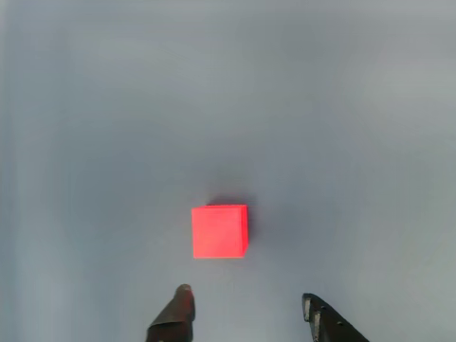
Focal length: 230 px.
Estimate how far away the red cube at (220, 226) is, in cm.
15.6
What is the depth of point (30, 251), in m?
0.20
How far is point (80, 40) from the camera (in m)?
0.18
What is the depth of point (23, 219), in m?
0.20
